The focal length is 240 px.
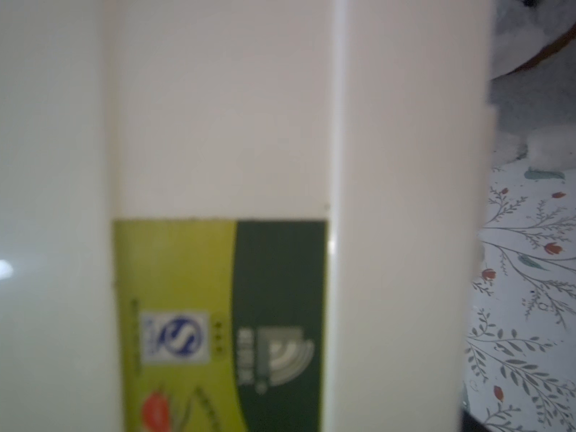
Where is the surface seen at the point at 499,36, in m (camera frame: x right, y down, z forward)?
(0.175, -0.141, 0.221)

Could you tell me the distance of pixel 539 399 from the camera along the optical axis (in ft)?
0.719

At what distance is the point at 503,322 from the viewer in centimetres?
25.7

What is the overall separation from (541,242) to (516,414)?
14.8 cm

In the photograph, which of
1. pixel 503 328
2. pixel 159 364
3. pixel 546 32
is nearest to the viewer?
pixel 159 364

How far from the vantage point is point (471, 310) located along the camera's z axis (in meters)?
0.279

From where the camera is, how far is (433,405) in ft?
0.195

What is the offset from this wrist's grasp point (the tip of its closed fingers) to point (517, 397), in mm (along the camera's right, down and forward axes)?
(200, 93, 132)

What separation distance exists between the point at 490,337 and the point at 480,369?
30mm

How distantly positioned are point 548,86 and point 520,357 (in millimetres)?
220

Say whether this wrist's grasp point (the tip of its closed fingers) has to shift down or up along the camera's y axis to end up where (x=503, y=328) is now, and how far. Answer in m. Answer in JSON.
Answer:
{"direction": "down", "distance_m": 0.050}

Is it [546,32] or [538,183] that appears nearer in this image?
[546,32]

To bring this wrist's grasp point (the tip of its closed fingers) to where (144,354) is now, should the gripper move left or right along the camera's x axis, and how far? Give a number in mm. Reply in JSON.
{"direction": "left", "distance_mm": 19}

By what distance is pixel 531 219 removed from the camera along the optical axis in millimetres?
280

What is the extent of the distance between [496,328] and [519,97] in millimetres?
203

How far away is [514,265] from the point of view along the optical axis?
27.2 cm

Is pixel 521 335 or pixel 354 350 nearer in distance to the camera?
pixel 354 350

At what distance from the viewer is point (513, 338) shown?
0.807ft

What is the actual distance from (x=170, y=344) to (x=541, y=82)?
328 mm

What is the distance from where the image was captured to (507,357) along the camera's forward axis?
24.3 centimetres

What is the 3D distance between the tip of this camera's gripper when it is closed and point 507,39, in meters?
0.292

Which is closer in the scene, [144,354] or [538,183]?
[144,354]

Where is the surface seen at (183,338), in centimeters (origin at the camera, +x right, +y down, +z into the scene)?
(-2.1, 2.3, 4.7)

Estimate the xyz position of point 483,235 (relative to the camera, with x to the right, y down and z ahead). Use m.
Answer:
(0.222, 0.021, 0.305)

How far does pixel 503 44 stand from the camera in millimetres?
219

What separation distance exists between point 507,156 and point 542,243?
99mm

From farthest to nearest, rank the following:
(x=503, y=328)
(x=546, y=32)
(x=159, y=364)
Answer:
1. (x=503, y=328)
2. (x=546, y=32)
3. (x=159, y=364)
